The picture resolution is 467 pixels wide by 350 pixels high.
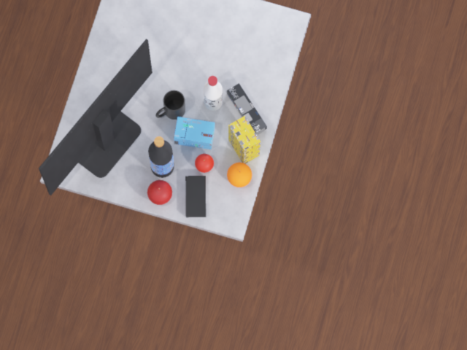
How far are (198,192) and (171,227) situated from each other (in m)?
0.962

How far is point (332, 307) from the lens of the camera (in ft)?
20.707

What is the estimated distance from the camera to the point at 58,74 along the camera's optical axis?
21.452 feet

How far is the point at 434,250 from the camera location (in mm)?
6369

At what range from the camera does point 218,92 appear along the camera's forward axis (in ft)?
17.706

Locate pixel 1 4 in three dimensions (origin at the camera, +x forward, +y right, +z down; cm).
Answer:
(661.0, -90.7, -66.5)

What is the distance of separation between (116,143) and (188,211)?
332mm

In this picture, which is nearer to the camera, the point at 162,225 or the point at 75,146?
the point at 75,146

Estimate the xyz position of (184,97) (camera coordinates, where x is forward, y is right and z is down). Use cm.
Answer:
(544.8, -15.8, -25.0)

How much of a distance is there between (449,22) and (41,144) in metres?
1.654

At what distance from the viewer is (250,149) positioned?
17.601 feet

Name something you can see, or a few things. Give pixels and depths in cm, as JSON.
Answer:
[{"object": "monitor", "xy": [101, 127], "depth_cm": 525.3}, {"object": "bottle", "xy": [212, 94], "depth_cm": 539.1}]

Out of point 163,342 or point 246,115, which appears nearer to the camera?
point 246,115

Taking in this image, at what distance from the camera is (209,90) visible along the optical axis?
5.382m

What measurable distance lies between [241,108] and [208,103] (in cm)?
11.2

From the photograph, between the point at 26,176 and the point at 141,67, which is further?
the point at 26,176

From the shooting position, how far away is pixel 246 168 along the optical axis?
5421mm

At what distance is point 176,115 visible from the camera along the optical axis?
548.9cm
